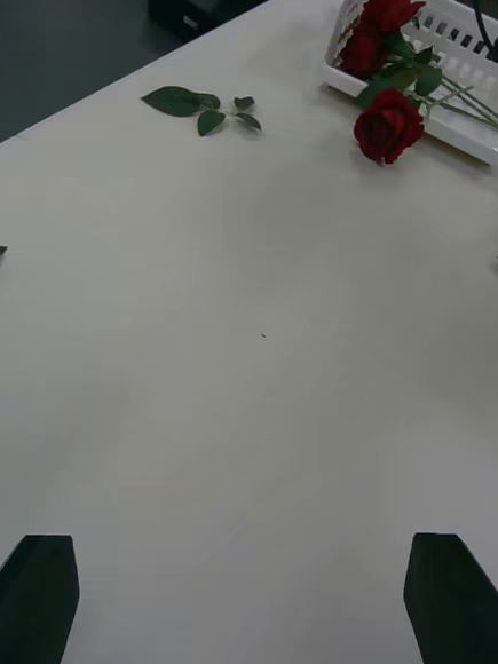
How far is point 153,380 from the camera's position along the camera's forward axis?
378 mm

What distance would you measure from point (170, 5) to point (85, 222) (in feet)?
7.095

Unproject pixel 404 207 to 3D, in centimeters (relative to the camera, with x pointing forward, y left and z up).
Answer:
(59.2, -20.6, 16.5)

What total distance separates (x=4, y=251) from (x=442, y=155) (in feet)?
2.056

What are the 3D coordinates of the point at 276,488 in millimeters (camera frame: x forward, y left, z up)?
(355, -22, -123)

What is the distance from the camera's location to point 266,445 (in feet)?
1.221

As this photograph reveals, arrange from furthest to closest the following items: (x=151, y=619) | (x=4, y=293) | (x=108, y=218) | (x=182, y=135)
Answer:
1. (x=182, y=135)
2. (x=108, y=218)
3. (x=4, y=293)
4. (x=151, y=619)

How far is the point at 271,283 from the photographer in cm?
46.6

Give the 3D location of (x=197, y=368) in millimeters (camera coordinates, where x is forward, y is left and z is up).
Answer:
(394, 45, -31)

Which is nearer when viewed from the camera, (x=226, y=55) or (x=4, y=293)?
(x=4, y=293)

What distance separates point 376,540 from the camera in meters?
0.352

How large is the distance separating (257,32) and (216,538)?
792 millimetres

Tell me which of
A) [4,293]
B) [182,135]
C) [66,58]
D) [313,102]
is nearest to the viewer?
[4,293]

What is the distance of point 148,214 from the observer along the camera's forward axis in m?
0.475

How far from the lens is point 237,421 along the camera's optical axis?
37.7 centimetres

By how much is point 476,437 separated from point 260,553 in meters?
0.237

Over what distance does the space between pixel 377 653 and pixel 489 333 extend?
34.4 centimetres

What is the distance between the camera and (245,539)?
0.330m

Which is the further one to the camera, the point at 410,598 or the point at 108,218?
the point at 108,218

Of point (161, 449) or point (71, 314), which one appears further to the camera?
point (71, 314)

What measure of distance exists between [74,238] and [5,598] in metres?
0.400

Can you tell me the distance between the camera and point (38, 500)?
0.311 metres

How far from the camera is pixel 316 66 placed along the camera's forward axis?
27.01 inches
